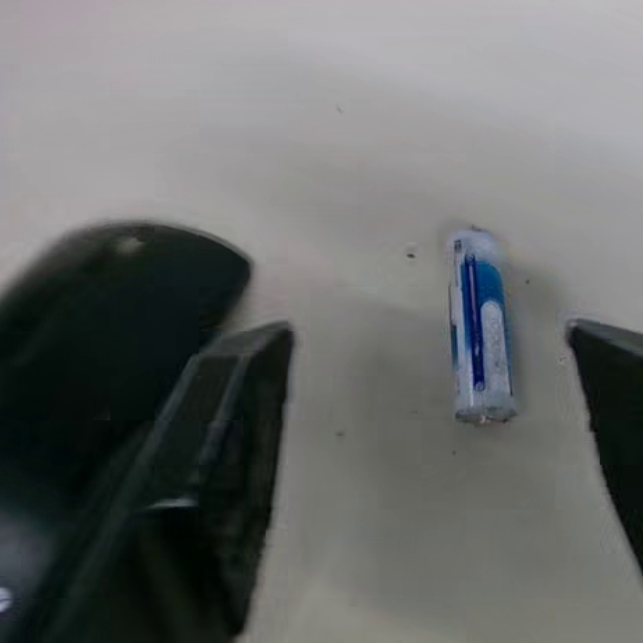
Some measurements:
Exceeds 1.1 inches in width: the small blue cylindrical battery at (479, 323)? Answer in JSON.
Answer: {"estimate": false}
What's the depth to the small blue cylindrical battery at (479, 323) in inches? Answer in JSON.
Answer: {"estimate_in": 4.9}
